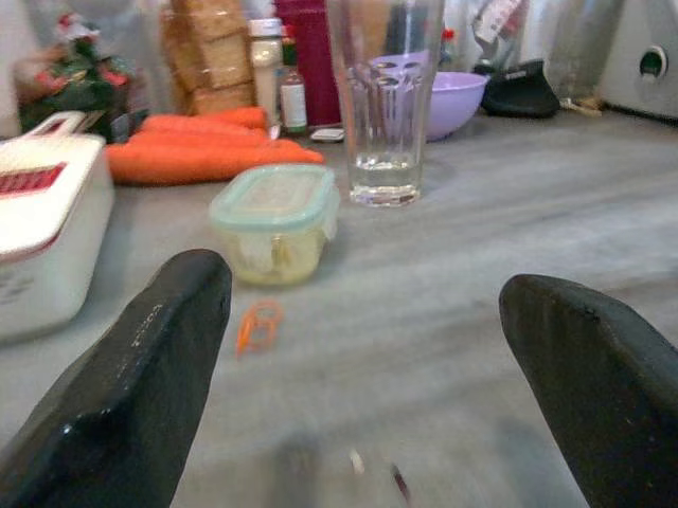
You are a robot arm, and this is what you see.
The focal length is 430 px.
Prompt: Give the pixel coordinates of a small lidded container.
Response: <277, 221>

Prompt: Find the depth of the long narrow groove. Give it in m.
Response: Not visible

